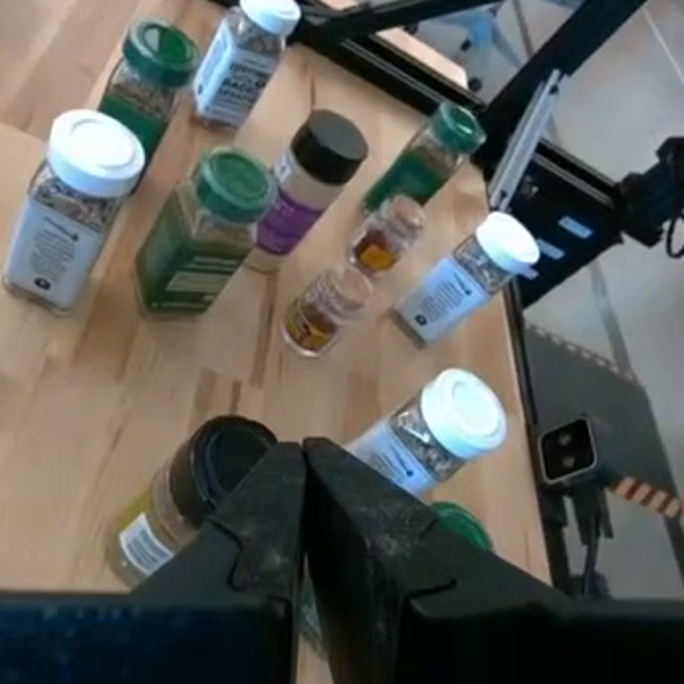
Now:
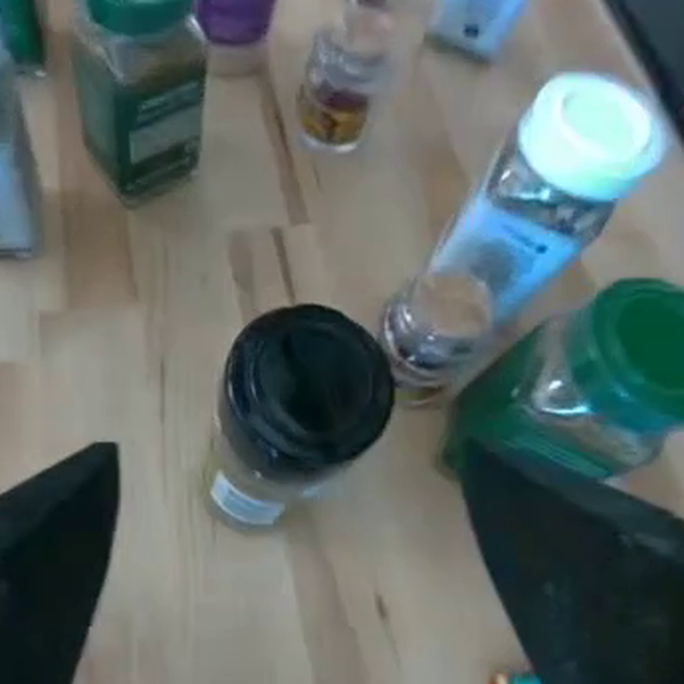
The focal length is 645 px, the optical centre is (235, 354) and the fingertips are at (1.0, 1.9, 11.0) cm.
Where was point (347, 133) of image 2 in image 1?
[313, 344]
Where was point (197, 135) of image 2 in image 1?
[215, 294]
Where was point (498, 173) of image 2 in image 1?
[401, 411]
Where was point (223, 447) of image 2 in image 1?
[159, 492]
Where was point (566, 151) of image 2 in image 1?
[445, 415]
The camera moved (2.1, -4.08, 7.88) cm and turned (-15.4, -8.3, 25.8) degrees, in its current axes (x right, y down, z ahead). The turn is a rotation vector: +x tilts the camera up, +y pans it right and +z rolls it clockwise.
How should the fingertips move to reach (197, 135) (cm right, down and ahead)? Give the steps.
In image 1: (215, 294)
Lens distortion: small
With the camera's turn undone = (215, 294) rotated by (15.4, 8.3, -25.8) degrees = (242, 110)
Parallax in x = 242 - 197 = 45 px
Pixels from centre = 242 - 235 = 7 px
Depth = (focal length * move right - pixels from centre * move ahead) / parallax = (645 * 2.1 - 7 * 7.88) / 45 = (1354.5 - 55.16) / 45 = 1299.34 / 45 = 28.9 cm
Right of the camera = (x - centre x) * depth / focal length = (197 - 235) * 28.9 / 645 = -1.7 cm
Down from the camera = (y - centre y) * depth / focal length = (135 - 354) * 28.9 / 645 = -9.8 cm
Offset = (right, down, depth) - fingertips = (-1.7, -9.8, 28.9) - (1.0, 1.9, 11.0) = (-2.7, -11.7, 17.9) cm
If I closed now, would that point be between the fingertips? no
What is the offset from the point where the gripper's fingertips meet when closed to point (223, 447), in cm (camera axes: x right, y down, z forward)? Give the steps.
In image 1: (159, 492)
Lens distortion: small
With the camera's turn undone = (159, 492) rotated by (15.4, 8.3, -25.8) degrees = (279, 320)
Parallax in y = 320 - 447 = -127 px
Pixels from centre = 320 - 354 = -34 px
Depth = (focal length * move down - pixels from centre * move ahead) / parallax = (645 * (-4.08) - (-34) * 7.88) / (-127) = (-2631.6 - (-267.92)) / (-127) = -2363.68 / (-127) = 18.6 cm
Right of the camera = (x - centre x) * depth / focal length = (223 - 235) * 18.6 / 645 = -0.3 cm
Down from the camera = (y - centre y) * depth / focal length = (447 - 354) * 18.6 / 645 = 2.7 cm
Offset = (right, down, depth) - fingertips = (-0.3, 2.7, 18.6) - (1.0, 1.9, 11.0) = (-1.3, 0.8, 7.6) cm
If I closed now, would that point be between the fingertips? no
